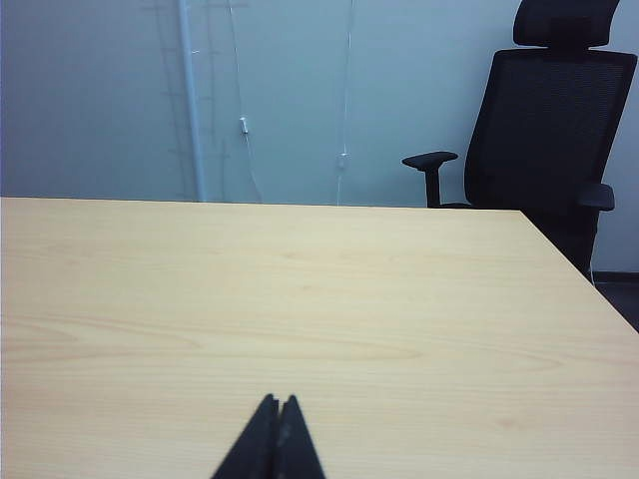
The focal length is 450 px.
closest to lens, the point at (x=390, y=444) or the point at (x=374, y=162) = point at (x=390, y=444)
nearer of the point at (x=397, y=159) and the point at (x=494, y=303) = point at (x=494, y=303)
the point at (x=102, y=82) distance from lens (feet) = 6.2
